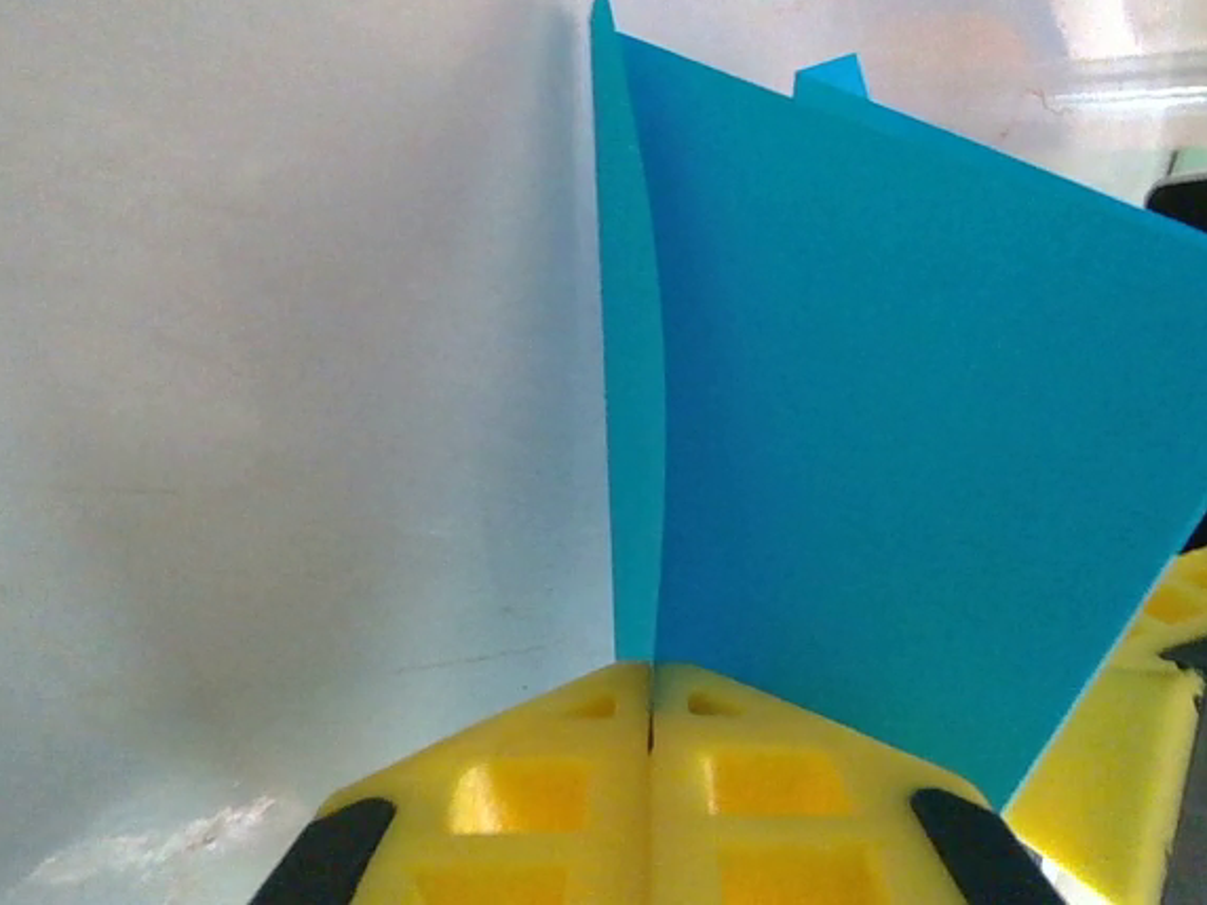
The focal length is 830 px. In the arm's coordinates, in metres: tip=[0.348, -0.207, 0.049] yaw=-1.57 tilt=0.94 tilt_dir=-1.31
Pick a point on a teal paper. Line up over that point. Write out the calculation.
Teal paper: at (967, 387)
Spot straight below the gripper: (466, 624)
Gap right in the image ≈ 0.029 m
Gap up in the image ≈ 0.034 m
Image right, in the arm's axes = (cos(yaw), sin(yaw)) = (cos(-1.57), sin(-1.57)) = (0.001, -1.000)
Image up, in the arm's axes = (-sin(yaw), cos(yaw)) = (1.000, 0.001)
Move = gap right × image right + gap up × image up = 0.029 × (0.001, -1.000) + 0.034 × (1.000, 0.001) = (0.034, -0.029) m
Target = tip + move = (0.348, -0.207) + (0.034, -0.029) = (0.382, -0.236) m
Distance to move = √(0.034² + (-0.029)²) = 0.045 m
Lined up to begin with (within 0.02 m)? 0.045 ≥ 0.02, so no
